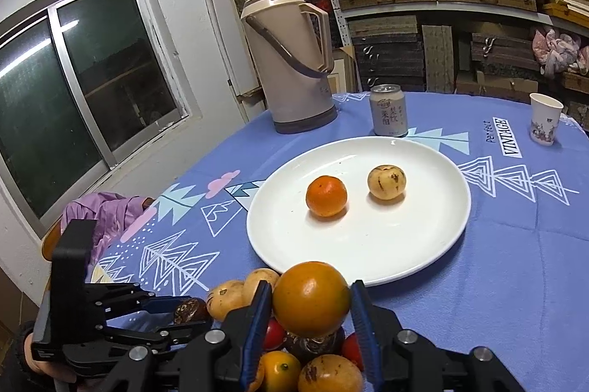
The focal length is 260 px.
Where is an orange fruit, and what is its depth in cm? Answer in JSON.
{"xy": [311, 299], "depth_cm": 10.9}
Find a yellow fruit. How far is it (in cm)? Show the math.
Pixel: (386, 181)
Edges: (367, 183), (406, 183)
Size in the image = 406 − 367 = 39 px
Real size ≈ 4.5 cm
Distance from the camera = focal length × real size ÷ size in the image = 260 × 4.5 ÷ 39 = 30.0 cm
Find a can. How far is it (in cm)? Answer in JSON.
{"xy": [389, 111], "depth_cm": 39.8}
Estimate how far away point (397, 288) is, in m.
0.221
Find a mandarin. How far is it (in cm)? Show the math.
Pixel: (325, 195)
Edges: (326, 175), (326, 218)
Size in the image = 218 − 175 = 43 px
Real size ≈ 4.9 cm
Distance from the camera = focal length × real size ÷ size in the image = 260 × 4.9 ÷ 43 = 29.6 cm
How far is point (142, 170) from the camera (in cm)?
114.9
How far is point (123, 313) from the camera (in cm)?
20.6
